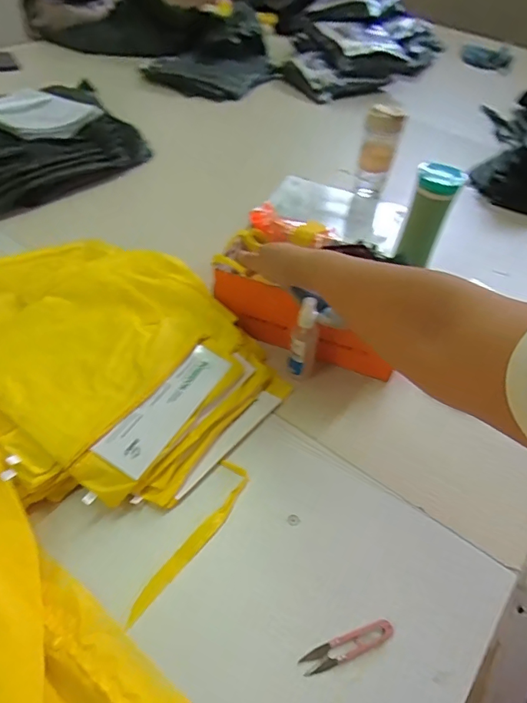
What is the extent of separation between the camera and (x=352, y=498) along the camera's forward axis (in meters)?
0.565

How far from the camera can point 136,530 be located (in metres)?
0.499

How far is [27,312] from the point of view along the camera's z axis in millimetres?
668

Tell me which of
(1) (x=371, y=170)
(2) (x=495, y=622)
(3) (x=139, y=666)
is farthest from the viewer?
(1) (x=371, y=170)

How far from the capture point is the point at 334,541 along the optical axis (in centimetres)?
51.9

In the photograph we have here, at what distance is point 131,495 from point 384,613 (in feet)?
1.055

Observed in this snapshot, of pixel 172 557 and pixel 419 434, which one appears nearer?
pixel 172 557

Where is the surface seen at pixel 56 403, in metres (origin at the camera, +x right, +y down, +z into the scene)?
(-0.256, 0.070, 0.554)

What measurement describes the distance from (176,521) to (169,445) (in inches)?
3.68

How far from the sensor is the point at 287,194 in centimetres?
121.3

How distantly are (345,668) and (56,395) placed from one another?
18.01 inches

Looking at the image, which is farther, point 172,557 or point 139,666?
point 172,557

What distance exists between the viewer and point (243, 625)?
43.6 centimetres

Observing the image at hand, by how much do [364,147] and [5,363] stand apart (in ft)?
2.949

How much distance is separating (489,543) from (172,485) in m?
0.401

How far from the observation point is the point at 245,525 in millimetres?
517

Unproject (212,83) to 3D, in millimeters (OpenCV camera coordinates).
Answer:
(-155, -798, 1506)

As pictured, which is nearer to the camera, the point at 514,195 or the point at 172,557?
the point at 172,557

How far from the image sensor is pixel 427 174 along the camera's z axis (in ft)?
2.909

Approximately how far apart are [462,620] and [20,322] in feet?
2.245

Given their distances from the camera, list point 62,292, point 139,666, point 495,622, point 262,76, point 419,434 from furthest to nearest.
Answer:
1. point 262,76
2. point 62,292
3. point 419,434
4. point 495,622
5. point 139,666

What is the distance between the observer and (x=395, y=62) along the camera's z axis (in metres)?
1.750

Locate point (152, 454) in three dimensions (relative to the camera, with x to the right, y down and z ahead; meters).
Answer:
(-0.137, 0.131, 0.543)
